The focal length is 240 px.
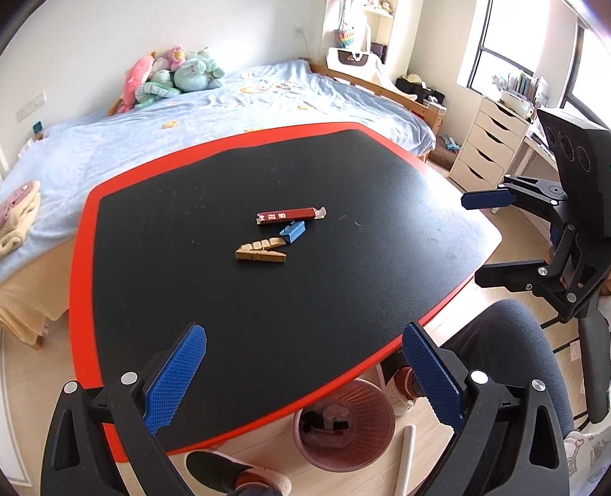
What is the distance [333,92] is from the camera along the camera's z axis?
106.6cm

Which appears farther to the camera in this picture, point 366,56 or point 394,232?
point 366,56

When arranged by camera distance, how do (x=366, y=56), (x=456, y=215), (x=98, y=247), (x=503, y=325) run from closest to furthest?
(x=503, y=325), (x=98, y=247), (x=456, y=215), (x=366, y=56)

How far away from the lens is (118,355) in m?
0.189

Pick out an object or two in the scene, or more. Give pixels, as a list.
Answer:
- table (87, 268)

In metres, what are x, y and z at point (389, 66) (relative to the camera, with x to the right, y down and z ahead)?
(0.689, -1.518, 1.527)

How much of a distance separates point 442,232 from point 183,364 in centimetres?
40.1

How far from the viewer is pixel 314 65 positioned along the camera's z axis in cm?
130.8

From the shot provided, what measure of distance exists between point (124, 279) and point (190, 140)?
52.4 cm

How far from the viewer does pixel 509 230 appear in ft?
4.008

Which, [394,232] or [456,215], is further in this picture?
[456,215]

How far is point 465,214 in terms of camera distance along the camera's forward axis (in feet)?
1.337

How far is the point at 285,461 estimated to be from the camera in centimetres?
45.5

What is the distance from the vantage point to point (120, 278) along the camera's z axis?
248 millimetres

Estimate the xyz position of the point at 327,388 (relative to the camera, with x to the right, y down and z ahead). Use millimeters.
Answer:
(21, 132, 202)

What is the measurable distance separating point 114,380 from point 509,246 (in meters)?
1.758

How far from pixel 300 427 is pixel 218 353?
17.72 inches

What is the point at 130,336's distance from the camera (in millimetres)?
206
